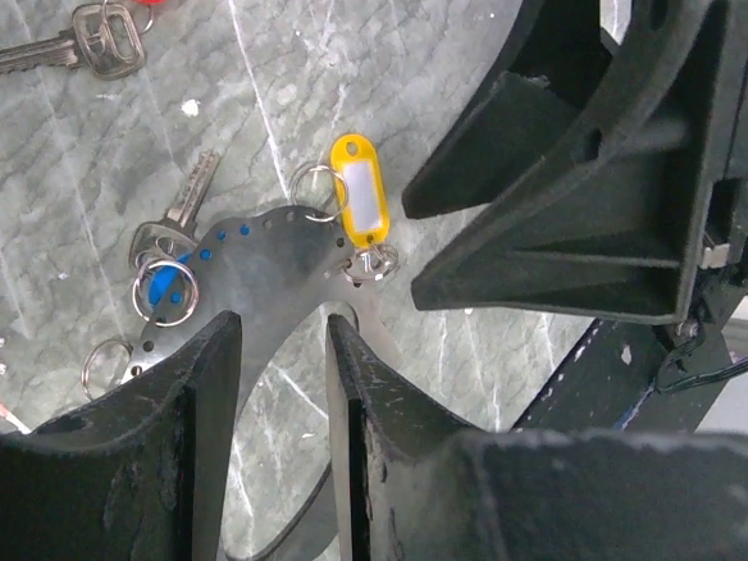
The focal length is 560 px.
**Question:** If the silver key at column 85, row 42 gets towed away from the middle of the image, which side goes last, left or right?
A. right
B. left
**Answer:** A

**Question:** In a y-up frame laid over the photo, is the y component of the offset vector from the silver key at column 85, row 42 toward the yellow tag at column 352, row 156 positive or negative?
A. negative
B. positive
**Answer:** A

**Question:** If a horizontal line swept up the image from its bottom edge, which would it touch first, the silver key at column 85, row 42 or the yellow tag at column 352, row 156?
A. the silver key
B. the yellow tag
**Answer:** B

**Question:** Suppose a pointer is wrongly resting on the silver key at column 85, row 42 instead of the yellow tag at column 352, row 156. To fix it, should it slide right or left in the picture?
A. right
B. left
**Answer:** A

